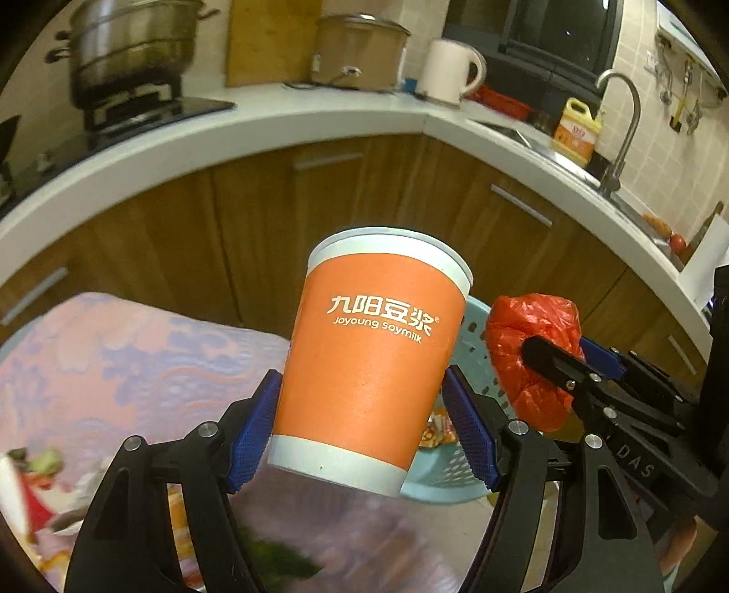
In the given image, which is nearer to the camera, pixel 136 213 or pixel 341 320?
pixel 341 320

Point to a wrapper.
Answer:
(437,433)

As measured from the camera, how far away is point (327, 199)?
48.7 cm

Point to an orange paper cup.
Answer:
(368, 360)

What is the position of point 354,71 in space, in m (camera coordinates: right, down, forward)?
(-0.025, -0.581, 0.532)

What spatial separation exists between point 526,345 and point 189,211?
0.385 metres

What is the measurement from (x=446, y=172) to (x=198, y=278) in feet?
1.709

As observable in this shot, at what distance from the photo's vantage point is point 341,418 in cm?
8.4

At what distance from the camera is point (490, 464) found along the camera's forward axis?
0.062 meters

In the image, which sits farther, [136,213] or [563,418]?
[136,213]

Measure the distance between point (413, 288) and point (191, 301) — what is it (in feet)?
1.366

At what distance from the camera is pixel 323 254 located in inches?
4.56

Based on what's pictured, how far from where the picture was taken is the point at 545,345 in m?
0.121

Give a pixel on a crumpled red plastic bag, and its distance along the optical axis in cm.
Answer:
(526, 318), 13.8 cm

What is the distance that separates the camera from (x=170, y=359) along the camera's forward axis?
0.171m

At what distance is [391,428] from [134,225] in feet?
1.165

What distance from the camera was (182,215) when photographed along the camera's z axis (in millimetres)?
297

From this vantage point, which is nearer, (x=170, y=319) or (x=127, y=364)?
(x=127, y=364)

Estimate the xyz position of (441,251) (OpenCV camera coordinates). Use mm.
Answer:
(31, -21, 109)

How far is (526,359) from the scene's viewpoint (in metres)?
0.131
